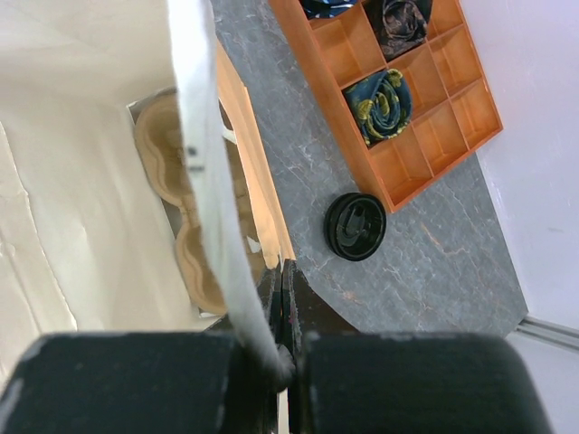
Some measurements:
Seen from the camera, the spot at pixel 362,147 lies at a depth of 445 mm.
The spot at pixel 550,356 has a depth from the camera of 620 mm.
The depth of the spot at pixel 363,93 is 438 mm.
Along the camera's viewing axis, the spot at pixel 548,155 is 523 mm out.
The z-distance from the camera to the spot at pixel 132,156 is 308 mm.
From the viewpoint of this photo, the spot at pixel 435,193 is 565 mm away.
